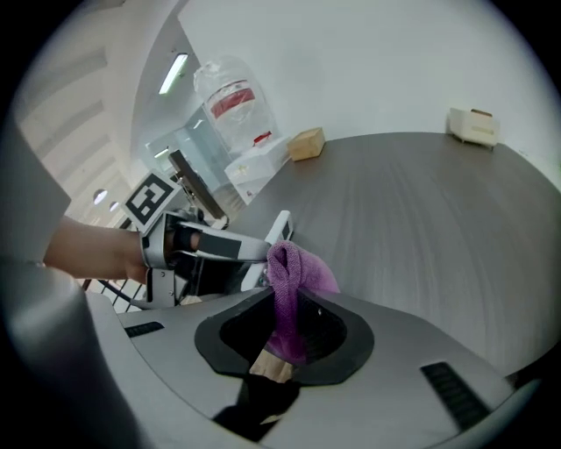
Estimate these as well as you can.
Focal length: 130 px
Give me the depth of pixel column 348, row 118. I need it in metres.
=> 0.493 metres
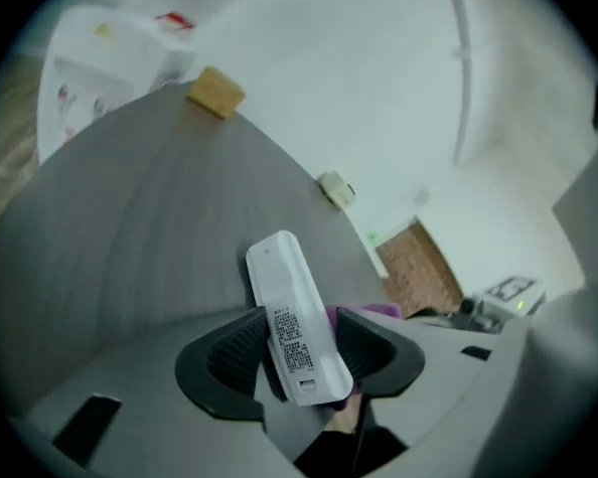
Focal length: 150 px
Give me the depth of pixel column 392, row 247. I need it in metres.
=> 1.780 metres
